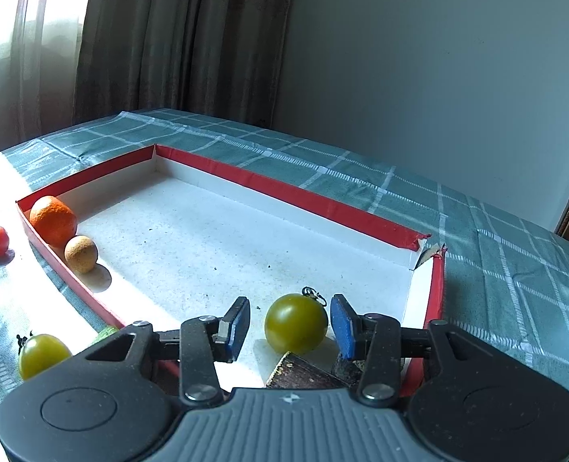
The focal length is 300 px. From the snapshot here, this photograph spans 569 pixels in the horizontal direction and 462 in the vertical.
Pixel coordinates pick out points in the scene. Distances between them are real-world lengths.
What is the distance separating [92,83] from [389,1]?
1.035 m

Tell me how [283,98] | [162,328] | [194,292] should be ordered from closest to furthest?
[162,328]
[194,292]
[283,98]

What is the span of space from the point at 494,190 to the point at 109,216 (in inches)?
40.66

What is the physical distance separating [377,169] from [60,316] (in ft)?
1.570

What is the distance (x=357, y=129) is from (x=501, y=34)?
666 mm

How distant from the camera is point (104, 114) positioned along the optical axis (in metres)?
0.799

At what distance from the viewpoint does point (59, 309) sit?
15.3 centimetres

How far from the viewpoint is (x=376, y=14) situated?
33.57 inches

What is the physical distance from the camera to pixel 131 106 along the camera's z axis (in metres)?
0.808

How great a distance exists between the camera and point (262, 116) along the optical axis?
1273 mm

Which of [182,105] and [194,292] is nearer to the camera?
[194,292]

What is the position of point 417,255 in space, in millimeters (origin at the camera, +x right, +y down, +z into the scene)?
(114, 21, 241)

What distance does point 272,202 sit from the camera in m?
0.283

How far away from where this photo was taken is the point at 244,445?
0.043 metres

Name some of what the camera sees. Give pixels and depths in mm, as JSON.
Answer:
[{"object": "red box", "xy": [294, 195], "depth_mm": 274}]

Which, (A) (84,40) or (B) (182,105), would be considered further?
(B) (182,105)

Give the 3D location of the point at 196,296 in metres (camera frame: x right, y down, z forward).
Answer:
(-0.058, 0.043, 0.190)

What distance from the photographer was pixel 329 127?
3.779 feet
